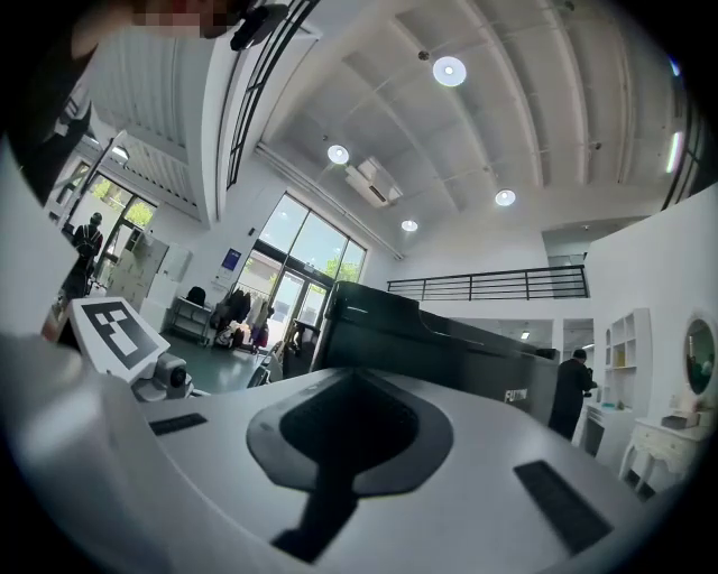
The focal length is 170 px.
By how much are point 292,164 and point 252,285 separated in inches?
129.67

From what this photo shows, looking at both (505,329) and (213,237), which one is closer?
(213,237)

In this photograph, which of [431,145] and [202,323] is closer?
[202,323]

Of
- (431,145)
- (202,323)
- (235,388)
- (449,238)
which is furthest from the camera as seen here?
(449,238)

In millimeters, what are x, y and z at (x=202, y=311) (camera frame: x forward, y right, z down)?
(2745, -3175, 523)

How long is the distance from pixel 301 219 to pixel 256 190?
1.51 m

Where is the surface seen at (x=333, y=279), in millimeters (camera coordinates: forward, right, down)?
(5373, -758, -189)

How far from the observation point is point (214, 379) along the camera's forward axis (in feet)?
6.36

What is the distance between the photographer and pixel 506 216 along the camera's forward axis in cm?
381.0

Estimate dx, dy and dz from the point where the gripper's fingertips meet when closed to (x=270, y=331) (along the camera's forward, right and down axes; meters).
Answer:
(3.949, -2.241, 1.136)

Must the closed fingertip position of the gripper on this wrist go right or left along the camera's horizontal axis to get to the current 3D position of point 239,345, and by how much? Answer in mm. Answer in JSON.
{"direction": "left", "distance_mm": 2653}

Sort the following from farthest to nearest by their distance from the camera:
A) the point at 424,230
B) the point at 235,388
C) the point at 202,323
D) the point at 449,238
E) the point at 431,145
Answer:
the point at 424,230 → the point at 449,238 → the point at 431,145 → the point at 202,323 → the point at 235,388

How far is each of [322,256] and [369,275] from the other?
1763mm

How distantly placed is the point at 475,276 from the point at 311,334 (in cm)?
490.6

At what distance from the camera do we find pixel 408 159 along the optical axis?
3.91 metres

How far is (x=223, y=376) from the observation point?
7.101 feet

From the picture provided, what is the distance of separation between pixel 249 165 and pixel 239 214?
4.796ft

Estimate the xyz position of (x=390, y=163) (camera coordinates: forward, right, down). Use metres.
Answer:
(4.126, 0.943, -3.455)

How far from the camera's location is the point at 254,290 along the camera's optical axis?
3816 mm

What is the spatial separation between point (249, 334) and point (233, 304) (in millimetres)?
837

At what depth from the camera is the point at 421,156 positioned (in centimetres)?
366.2

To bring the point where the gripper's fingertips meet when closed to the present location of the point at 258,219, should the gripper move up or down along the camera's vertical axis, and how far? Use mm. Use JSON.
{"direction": "up", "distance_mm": 1705}

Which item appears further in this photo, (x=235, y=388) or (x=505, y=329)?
(x=505, y=329)

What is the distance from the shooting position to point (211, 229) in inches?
116.80

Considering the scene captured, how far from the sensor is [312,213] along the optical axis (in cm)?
499.5

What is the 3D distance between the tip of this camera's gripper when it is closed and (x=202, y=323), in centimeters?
417.6

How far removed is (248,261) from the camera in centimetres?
375.6
